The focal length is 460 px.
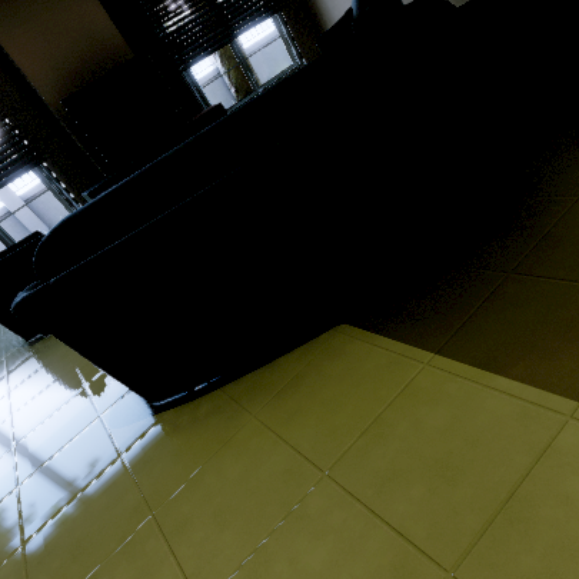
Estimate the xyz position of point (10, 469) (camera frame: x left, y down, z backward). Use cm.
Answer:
(149, 100, -252)

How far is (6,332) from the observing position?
5301mm

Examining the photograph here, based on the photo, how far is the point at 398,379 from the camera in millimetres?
1510

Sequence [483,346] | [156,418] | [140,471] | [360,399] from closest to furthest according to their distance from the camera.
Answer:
[483,346]
[360,399]
[140,471]
[156,418]

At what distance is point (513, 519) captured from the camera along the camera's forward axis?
94 centimetres

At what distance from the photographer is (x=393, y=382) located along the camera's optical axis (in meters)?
1.51

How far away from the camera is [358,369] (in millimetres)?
1665

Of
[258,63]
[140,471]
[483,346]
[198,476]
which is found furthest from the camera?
[258,63]

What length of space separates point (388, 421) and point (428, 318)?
0.49 meters

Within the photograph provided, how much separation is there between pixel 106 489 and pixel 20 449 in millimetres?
1079

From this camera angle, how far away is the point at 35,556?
5.82 feet

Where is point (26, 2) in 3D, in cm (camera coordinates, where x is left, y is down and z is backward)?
(302, -326, -629)

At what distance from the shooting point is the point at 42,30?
639 cm

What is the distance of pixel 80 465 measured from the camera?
7.10 ft

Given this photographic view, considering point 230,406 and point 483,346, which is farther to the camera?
point 230,406

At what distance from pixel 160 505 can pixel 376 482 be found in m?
0.86

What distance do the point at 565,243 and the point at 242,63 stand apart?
7.07 m

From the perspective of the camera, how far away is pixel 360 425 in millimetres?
1427

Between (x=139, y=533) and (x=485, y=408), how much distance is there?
1.26 meters

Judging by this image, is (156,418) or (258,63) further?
(258,63)

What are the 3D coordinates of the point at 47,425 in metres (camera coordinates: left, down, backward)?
(1.39, 0.82, -2.73)

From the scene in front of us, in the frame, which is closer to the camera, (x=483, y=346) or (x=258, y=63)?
(x=483, y=346)

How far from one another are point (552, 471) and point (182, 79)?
751 cm
